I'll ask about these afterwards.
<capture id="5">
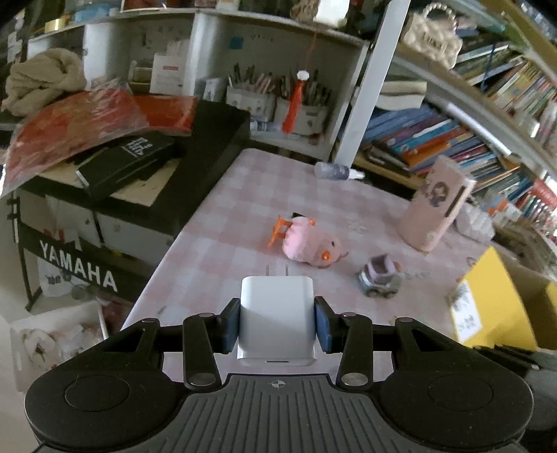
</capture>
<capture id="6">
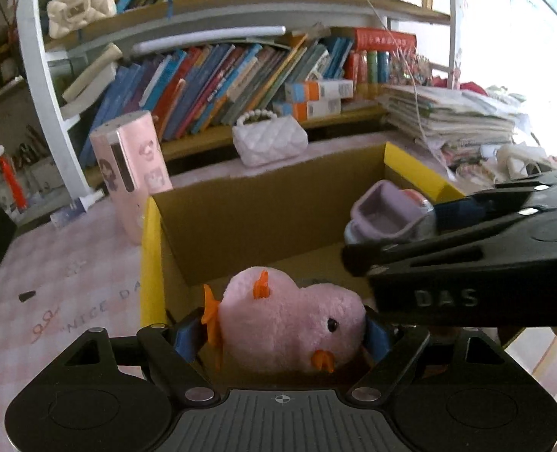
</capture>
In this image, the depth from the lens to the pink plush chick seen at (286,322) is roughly 10.9 cm.
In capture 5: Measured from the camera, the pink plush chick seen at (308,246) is 29.9 cm away.
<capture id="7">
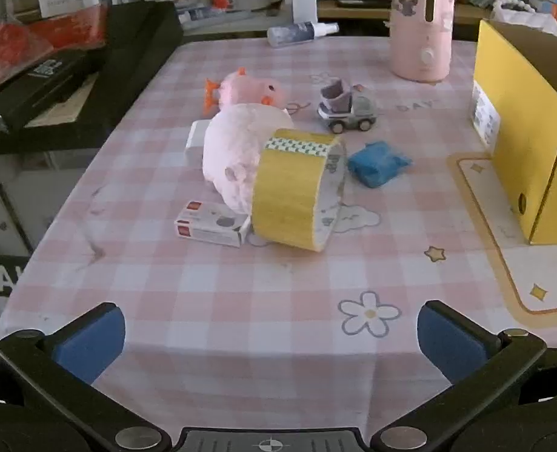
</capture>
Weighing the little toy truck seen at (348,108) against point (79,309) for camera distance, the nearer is point (79,309).
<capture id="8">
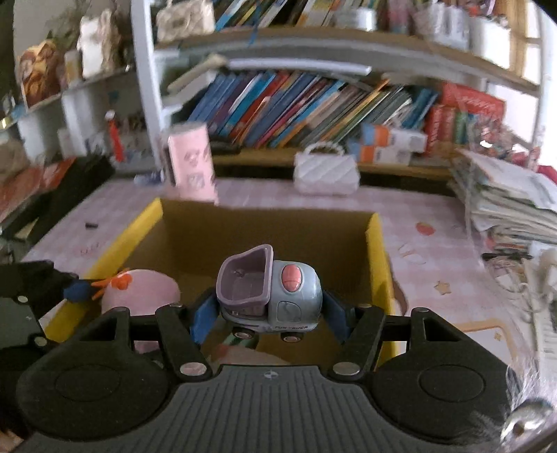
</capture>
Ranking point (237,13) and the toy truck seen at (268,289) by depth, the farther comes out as point (237,13).
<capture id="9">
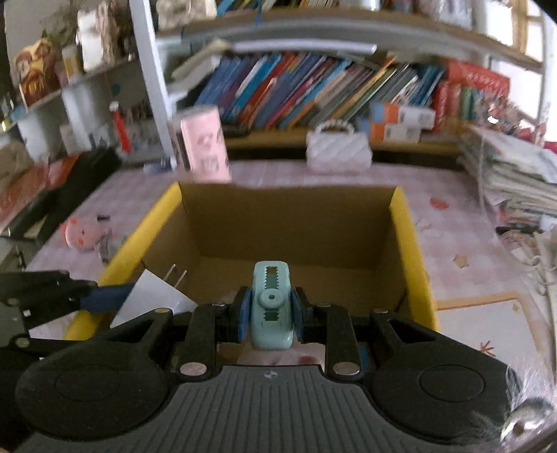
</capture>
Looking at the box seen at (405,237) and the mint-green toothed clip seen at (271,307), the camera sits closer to the mint-green toothed clip.
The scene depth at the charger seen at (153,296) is 15.3 cm.
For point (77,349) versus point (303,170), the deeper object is point (303,170).
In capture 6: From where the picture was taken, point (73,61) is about 45.0 cm away.
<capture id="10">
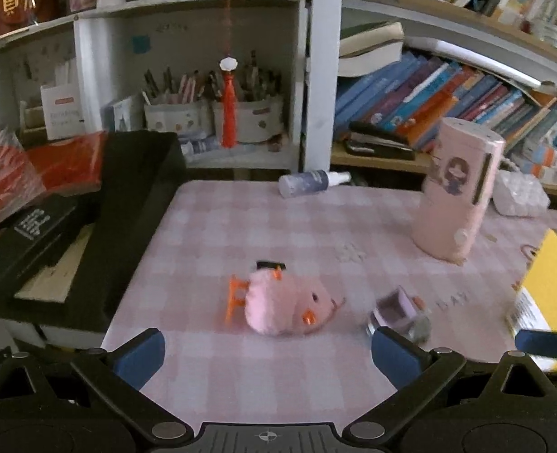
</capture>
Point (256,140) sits 65.2 cm from the camera.
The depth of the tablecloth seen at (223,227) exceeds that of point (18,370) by 35.2 cm.
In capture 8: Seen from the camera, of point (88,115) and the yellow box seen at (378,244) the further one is point (88,115).
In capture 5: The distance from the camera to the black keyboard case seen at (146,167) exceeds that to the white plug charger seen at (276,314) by 21.8 cm.
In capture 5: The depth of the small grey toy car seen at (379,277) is 29.4 cm.
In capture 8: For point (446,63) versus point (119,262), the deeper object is point (446,63).
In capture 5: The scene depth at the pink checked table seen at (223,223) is 34.3 cm.
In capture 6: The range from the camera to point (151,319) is 12.7 cm.
